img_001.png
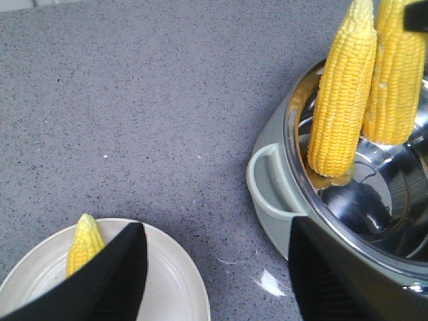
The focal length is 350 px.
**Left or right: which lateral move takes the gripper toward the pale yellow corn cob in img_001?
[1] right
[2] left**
1

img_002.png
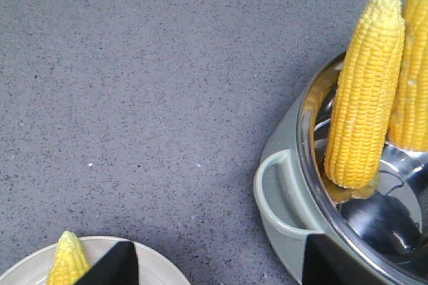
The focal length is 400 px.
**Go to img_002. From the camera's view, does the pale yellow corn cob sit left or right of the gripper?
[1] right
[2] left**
1

